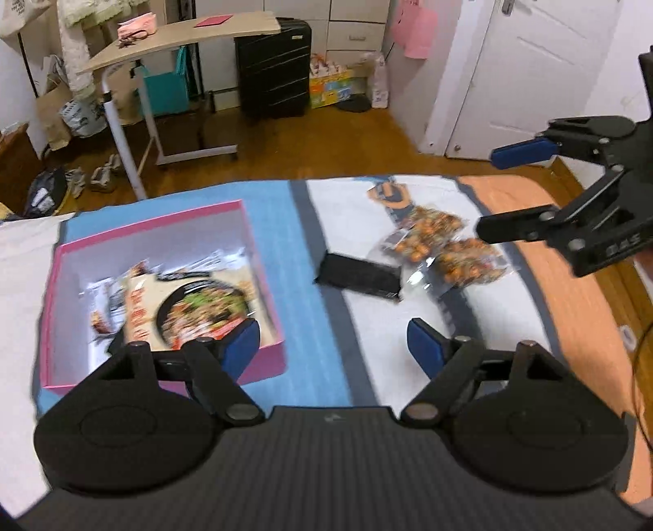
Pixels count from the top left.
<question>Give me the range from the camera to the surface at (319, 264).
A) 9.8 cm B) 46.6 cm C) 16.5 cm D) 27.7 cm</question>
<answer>B</answer>
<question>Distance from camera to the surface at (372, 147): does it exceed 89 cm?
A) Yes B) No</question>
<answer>A</answer>
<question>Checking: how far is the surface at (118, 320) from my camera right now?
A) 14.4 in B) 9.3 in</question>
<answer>A</answer>
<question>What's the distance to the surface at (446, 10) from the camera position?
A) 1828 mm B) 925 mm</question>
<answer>B</answer>
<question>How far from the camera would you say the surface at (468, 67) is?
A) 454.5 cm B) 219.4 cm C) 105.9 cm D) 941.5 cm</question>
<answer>C</answer>
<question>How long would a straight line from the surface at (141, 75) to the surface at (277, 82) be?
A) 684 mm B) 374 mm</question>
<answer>A</answer>
